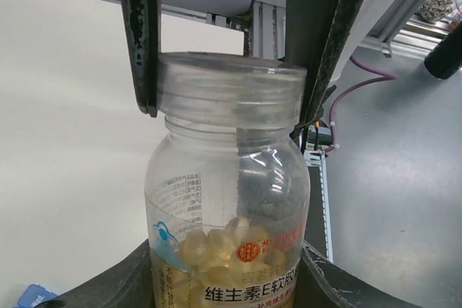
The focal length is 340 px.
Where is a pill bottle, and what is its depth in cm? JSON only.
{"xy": [227, 185], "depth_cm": 9.1}
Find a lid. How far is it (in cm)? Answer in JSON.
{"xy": [207, 88], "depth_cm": 8.1}
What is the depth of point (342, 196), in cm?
56.0
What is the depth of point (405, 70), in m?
0.724
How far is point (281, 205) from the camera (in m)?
0.097
